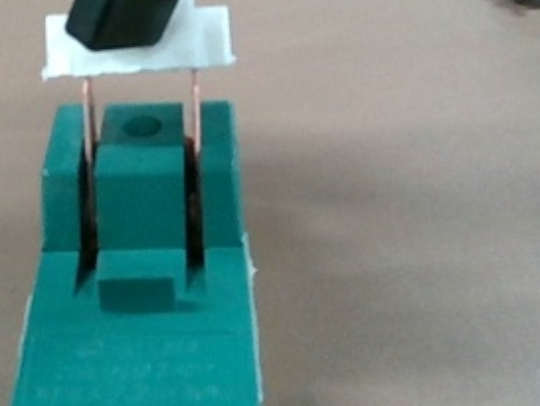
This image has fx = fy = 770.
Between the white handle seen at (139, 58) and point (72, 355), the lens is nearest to point (72, 355).
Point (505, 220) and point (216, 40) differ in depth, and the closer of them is point (216, 40).
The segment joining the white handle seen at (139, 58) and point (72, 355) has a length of 6.2 cm.
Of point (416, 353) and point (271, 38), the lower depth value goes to point (416, 353).
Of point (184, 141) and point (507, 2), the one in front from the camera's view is point (184, 141).
